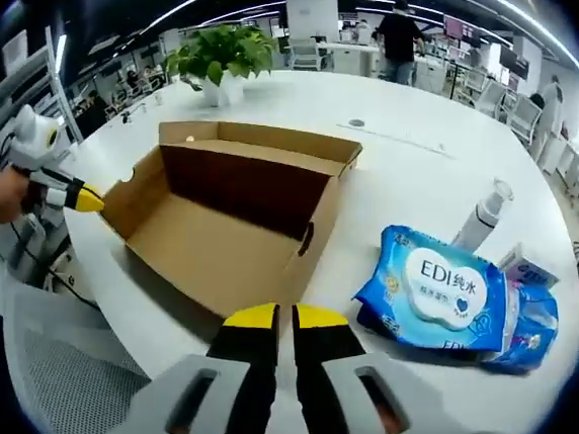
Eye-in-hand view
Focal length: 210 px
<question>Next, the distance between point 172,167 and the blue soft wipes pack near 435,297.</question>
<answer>Somewhere around 40.2 centimetres.</answer>
